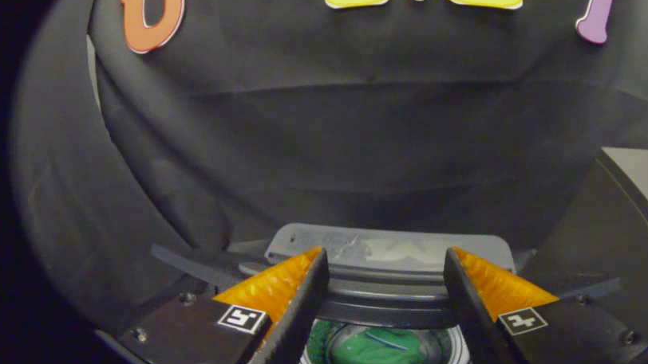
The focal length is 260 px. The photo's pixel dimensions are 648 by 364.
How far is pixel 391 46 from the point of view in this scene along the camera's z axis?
0.388 metres

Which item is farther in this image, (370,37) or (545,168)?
(545,168)

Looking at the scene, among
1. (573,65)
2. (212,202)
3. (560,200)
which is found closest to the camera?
(573,65)

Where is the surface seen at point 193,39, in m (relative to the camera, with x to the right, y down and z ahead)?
(-0.333, -0.343, 0.442)

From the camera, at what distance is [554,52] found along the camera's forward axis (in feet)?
0.958

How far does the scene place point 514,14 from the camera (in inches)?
10.66

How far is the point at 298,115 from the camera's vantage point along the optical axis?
53.5 centimetres

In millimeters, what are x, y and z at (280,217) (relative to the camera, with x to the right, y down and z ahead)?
(-144, 133, 816)

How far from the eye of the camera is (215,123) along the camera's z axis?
59.8 centimetres

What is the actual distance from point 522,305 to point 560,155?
2.177 feet

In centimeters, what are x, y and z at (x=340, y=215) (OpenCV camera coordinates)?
(4.4, 11.1, 74.1)

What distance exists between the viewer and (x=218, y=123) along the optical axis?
0.595 m

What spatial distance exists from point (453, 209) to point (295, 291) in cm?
65.0

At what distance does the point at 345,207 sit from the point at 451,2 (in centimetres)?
62.2

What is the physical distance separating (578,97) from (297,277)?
26.88 inches

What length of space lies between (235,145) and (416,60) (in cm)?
48.5

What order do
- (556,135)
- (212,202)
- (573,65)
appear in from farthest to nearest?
(212,202) > (556,135) > (573,65)

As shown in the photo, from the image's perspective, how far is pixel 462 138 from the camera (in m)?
0.492

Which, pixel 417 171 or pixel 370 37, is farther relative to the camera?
pixel 417 171

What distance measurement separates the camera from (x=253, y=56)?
45.5cm

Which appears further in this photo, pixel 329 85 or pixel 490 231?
pixel 490 231

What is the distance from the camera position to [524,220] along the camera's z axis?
0.622 m

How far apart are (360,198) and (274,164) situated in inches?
9.73
